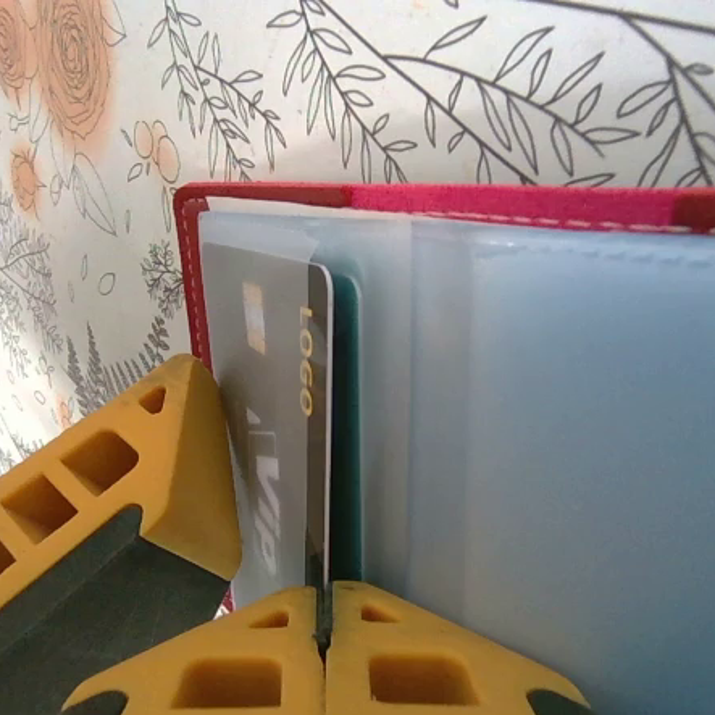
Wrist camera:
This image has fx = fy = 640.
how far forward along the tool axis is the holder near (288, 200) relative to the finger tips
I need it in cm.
Roughly 3.9 centimeters
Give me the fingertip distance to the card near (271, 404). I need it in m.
Roughly 0.037 meters
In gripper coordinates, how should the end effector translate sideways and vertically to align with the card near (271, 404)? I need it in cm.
Left 0.9 centimeters, up 2.0 centimeters
